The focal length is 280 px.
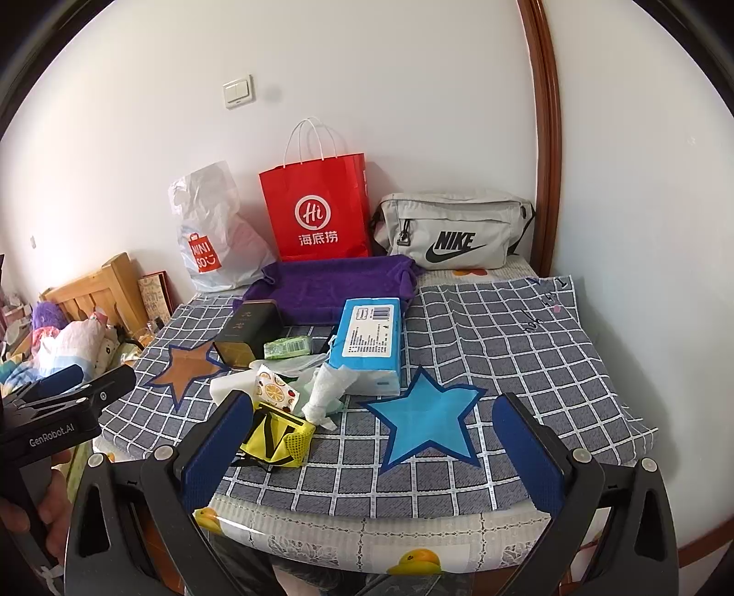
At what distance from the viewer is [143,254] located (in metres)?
0.808

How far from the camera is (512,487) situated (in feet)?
0.781

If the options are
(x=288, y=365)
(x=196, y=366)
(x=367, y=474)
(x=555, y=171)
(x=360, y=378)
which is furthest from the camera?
(x=555, y=171)

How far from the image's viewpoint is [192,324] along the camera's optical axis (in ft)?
1.856

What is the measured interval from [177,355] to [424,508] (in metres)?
0.518

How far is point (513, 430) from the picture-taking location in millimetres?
88

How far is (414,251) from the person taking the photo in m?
0.628

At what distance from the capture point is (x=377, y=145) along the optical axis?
2.046 feet

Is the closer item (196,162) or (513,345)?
(513,345)

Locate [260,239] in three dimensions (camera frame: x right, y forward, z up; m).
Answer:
(-0.285, 0.660, 0.183)

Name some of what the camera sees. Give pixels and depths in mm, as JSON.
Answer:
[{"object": "rolled white cloth", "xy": [328, 390], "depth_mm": 315}, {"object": "yellow pouch", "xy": [275, 438], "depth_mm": 309}, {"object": "blue tissue pack", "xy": [372, 335], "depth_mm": 391}, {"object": "blue star", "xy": [427, 413], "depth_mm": 337}]

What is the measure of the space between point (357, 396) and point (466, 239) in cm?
42.3

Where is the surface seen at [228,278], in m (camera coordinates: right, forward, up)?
(-0.361, 0.639, 0.084)

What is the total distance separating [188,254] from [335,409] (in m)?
0.575

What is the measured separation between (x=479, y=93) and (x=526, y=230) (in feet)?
1.355

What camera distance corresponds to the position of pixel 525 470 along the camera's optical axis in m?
0.075

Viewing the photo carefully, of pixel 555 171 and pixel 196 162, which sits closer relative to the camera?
pixel 555 171

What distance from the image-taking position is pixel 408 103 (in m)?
0.556
